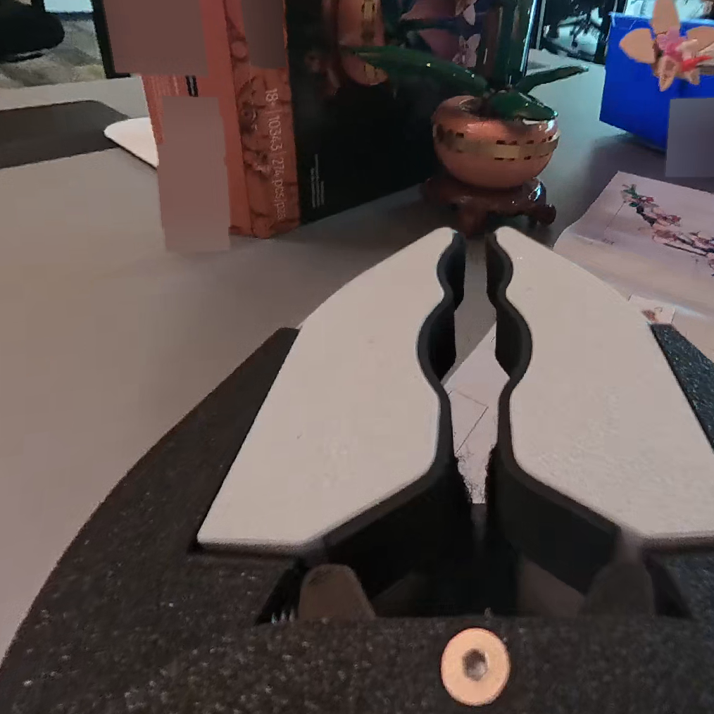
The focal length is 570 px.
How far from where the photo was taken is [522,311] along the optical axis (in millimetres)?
94

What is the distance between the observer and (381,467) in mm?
76

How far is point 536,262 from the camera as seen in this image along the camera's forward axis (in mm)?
105

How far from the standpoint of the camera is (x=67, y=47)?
11.682ft

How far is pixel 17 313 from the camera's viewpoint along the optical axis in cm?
29.6

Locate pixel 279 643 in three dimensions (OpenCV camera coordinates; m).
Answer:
(-0.005, 0.025, 0.059)

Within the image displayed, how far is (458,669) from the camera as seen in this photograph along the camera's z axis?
55 millimetres

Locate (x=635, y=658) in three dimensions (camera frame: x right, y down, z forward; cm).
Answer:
(2.5, 2.6, 5.0)

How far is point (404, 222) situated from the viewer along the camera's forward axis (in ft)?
1.208

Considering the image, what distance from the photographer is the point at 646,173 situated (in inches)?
17.37

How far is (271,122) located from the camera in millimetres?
309

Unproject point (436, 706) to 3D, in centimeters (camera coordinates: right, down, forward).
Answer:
(0.8, 2.8, 5.2)
